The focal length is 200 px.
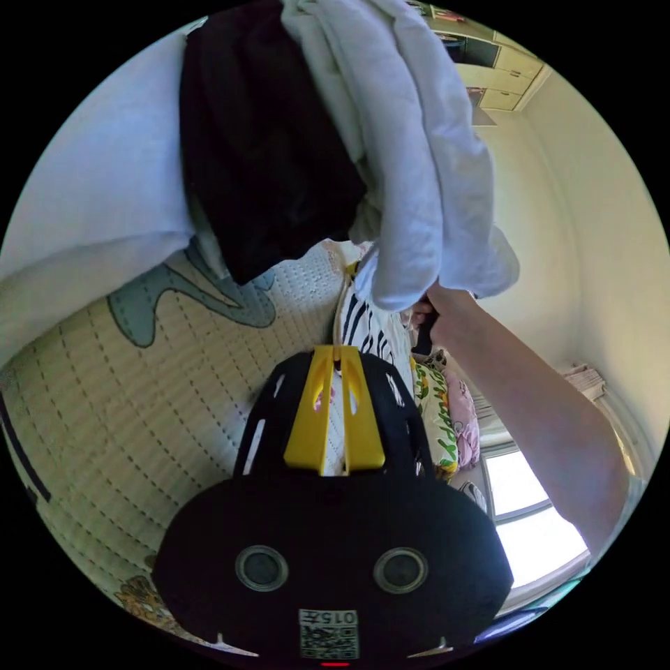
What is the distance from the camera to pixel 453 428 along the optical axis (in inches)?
46.80

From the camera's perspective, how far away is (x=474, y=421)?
3.985ft

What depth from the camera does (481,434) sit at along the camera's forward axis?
1.438 metres

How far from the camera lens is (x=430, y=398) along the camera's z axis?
52.18 inches

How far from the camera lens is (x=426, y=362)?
1.872 m

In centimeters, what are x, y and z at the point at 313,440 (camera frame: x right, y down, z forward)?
(-1.0, 3.7, 6.8)

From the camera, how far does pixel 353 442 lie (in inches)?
2.62

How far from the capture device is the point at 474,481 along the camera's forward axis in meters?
1.089

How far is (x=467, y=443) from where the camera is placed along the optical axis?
3.756 feet

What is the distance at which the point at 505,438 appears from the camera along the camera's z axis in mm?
1383

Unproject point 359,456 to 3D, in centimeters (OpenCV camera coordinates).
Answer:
(0.7, 4.0, 6.2)
